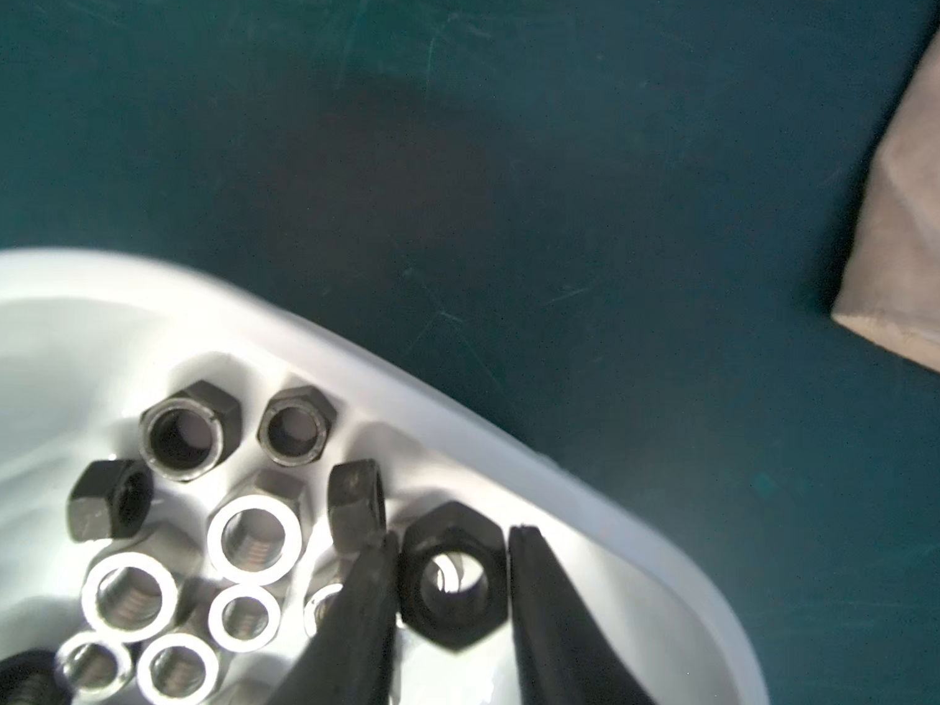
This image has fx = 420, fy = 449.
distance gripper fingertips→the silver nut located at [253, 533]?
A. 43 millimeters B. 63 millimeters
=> B. 63 millimeters
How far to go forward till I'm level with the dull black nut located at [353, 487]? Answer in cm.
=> 1.7 centimeters.
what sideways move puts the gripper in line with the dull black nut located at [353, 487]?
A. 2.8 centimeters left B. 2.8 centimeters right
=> A. 2.8 centimeters left
